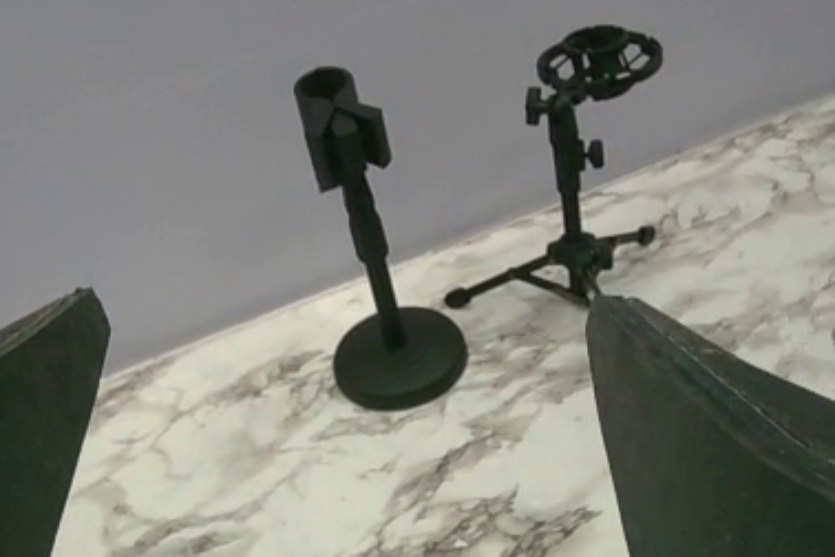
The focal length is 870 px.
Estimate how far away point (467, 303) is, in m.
0.751
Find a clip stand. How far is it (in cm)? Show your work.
Pixel: (398, 361)
Opposite edges: (298, 80), (416, 405)
Apparent span = sqrt((416 - 298)^2 + (405 - 80)^2) = 346 px
True span ≈ 26.0 cm
Distance from the camera = focal length * true span / apparent span = 870 * 26.0 / 346 = 65.4 cm
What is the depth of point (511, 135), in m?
0.818
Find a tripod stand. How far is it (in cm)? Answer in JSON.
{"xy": [599, 62], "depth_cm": 67.0}
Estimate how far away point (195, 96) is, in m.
0.694
